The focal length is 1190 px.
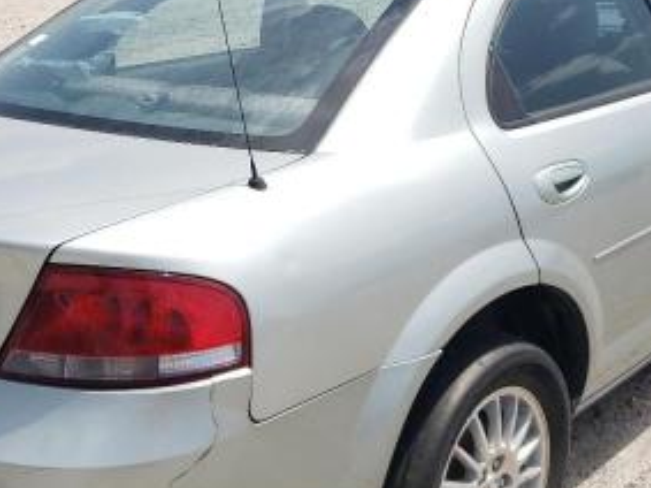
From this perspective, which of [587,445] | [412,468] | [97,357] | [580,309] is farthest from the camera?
[587,445]

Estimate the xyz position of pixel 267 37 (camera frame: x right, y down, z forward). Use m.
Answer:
(-0.15, -0.53, 3.02)

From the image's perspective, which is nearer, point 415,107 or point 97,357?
point 97,357

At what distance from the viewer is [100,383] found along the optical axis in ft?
7.07

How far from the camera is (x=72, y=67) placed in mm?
3172

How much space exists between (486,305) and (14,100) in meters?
1.33

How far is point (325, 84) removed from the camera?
2.72 m

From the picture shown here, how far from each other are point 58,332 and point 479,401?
1.01m

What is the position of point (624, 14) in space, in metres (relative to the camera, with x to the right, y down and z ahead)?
(0.88, -0.67, 3.48)

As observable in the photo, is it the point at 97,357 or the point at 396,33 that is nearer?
the point at 97,357

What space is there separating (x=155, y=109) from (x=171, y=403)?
3.05 feet

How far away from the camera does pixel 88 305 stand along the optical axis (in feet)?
7.07

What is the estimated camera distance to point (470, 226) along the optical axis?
264cm

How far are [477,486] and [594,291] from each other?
0.62 meters

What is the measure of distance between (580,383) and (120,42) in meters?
1.58

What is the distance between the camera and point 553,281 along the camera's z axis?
2.88 metres

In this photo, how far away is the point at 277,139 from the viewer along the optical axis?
258 cm

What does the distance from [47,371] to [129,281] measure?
23 centimetres

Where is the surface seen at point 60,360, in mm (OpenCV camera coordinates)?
(-482, 211, 2168)

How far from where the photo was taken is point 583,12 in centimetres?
330

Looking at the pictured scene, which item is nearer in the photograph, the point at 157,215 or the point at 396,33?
the point at 157,215

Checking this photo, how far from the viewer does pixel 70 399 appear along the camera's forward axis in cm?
215

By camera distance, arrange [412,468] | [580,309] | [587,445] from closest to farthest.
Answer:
1. [412,468]
2. [580,309]
3. [587,445]
